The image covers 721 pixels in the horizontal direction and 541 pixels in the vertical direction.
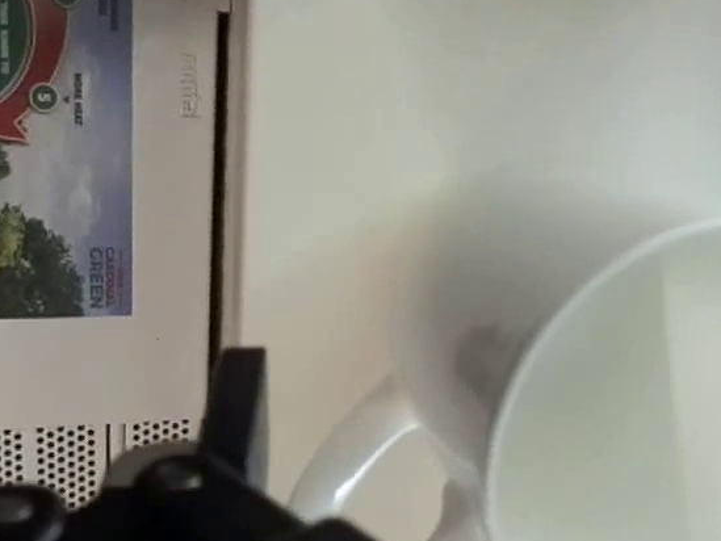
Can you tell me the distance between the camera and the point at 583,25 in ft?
0.84

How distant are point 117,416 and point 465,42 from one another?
25.8cm

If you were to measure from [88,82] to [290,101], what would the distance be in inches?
6.79

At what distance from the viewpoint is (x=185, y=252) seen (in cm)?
41.3

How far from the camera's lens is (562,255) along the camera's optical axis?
0.764ft

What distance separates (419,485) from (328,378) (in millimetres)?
41

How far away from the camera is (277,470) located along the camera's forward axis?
0.27 metres

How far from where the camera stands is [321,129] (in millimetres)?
244

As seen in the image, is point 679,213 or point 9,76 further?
point 9,76

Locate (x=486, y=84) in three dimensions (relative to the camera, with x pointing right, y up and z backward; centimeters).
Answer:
(3.3, 4.9, -25.2)

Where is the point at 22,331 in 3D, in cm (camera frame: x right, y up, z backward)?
(-14.2, -2.6, -40.5)

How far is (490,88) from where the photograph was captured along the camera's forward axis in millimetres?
253

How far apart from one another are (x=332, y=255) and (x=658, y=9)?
0.11 m

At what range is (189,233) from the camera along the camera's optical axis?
1.349 ft

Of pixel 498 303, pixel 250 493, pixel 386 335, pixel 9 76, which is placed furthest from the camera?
pixel 9 76

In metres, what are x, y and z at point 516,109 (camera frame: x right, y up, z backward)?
(0.042, 0.043, -0.256)

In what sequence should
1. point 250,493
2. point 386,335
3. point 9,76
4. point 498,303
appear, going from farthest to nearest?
1. point 9,76
2. point 386,335
3. point 498,303
4. point 250,493

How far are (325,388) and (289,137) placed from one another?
0.07 meters

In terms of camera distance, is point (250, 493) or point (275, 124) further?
point (275, 124)

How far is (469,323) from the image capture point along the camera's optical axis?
0.784 feet

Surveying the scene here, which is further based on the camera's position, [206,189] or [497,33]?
[206,189]

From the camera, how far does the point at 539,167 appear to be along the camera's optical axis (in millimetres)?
262

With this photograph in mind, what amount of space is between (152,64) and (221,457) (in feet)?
0.96
